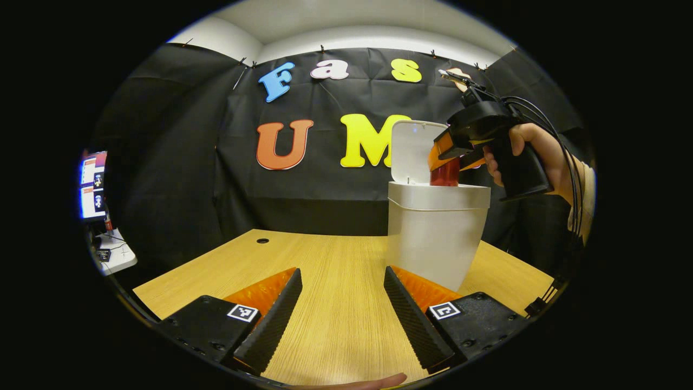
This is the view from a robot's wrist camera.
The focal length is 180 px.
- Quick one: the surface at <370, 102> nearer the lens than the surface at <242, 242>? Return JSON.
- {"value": false}
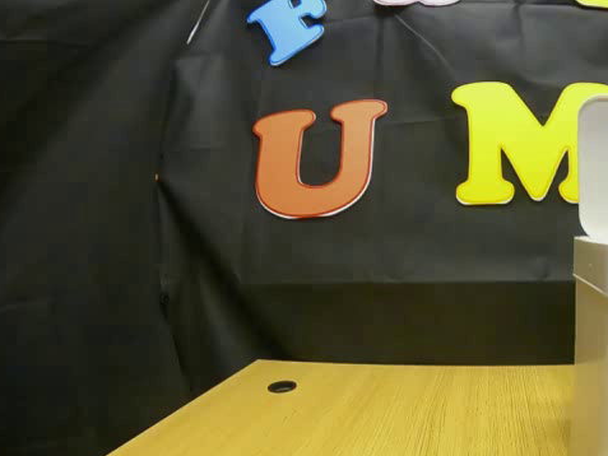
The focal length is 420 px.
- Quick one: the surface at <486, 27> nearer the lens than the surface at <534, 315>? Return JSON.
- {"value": false}
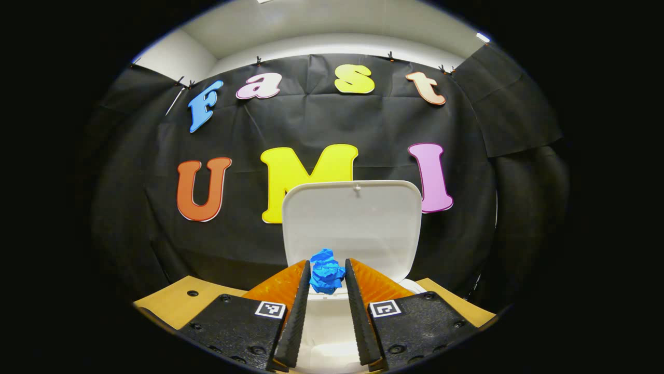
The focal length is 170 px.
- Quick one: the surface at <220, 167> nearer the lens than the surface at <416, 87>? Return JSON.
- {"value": true}
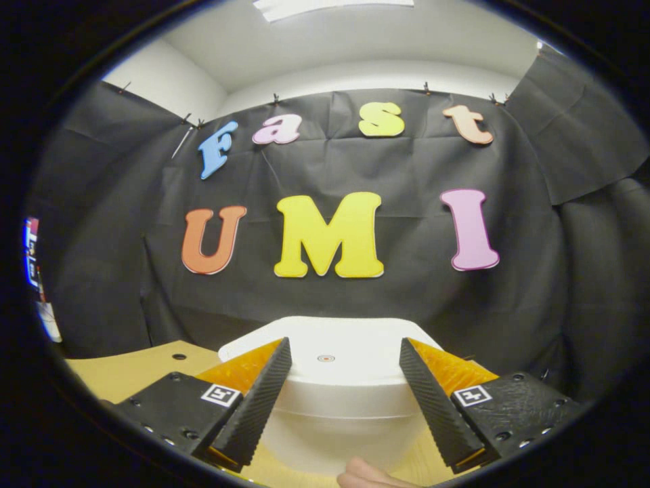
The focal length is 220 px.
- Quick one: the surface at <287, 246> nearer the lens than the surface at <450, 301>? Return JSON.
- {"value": false}
